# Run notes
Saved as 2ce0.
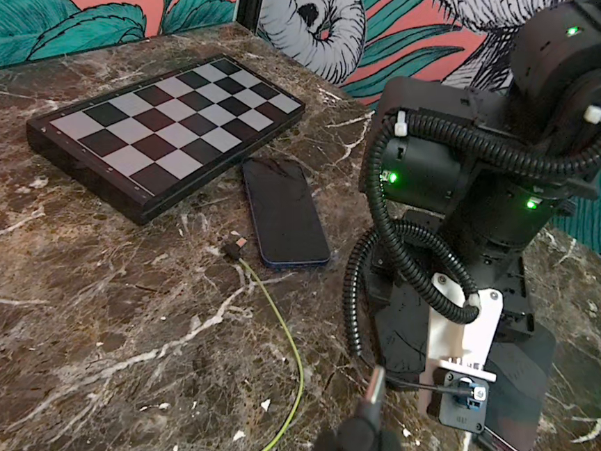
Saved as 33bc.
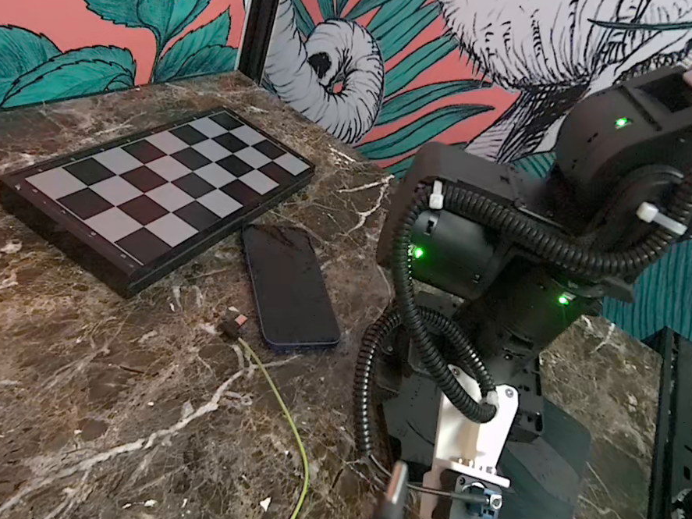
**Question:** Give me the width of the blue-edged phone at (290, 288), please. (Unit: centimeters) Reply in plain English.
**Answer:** That'd be about 7.4 centimetres.

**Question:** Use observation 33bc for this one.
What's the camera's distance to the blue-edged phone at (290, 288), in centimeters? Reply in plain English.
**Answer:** Close to 49.1 centimetres.

